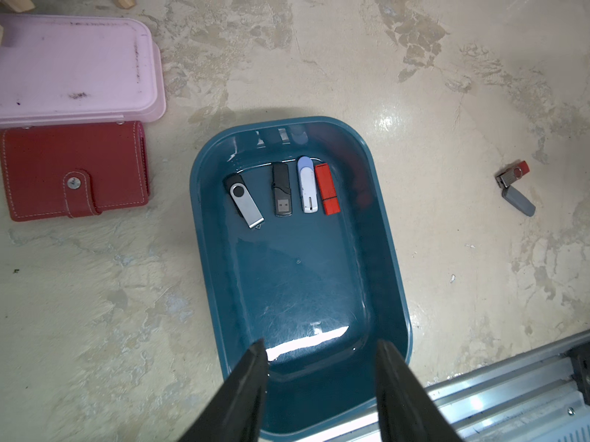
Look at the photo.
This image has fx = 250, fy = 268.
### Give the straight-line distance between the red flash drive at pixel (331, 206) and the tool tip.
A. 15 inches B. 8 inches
B. 8 inches

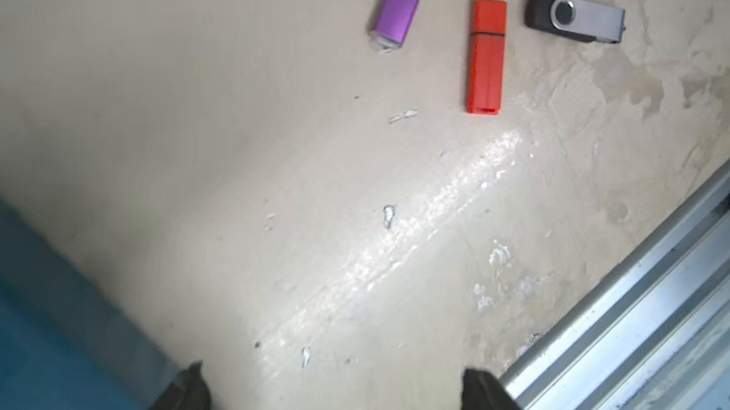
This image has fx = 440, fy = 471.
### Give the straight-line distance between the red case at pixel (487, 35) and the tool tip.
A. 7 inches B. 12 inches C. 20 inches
A. 7 inches

